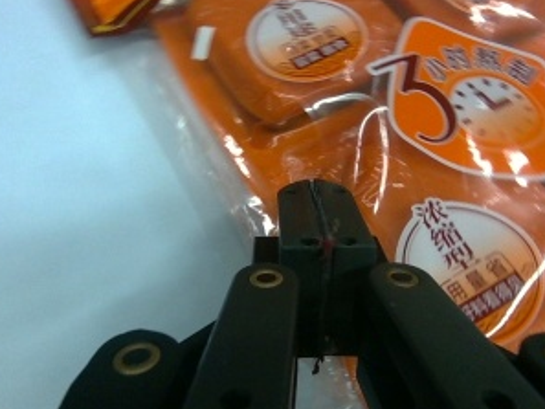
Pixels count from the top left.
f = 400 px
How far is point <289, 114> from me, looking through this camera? Roughly 4.5 inches.
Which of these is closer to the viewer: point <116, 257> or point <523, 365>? Point <523, 365>.
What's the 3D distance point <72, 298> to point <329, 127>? Roughly 3.6 inches.
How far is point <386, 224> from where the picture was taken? Roughly 4.0 inches.
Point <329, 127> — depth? Roughly 4.5 inches.
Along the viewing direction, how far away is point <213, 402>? Roughly 1.8 inches.
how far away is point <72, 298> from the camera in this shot Roughly 4.7 inches.
